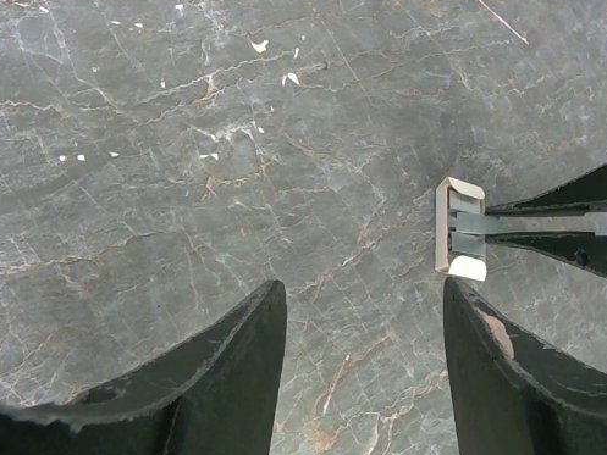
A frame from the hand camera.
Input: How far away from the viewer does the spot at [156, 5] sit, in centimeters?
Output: About 28.2 centimeters
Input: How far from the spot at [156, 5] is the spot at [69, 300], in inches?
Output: About 6.1 inches
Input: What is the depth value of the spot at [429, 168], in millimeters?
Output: About 340 millimeters
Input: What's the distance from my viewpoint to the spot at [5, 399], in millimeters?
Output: About 212 millimeters
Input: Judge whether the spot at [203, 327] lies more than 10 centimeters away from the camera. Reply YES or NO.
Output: YES
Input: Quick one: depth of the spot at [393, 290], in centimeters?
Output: About 30.2 centimeters
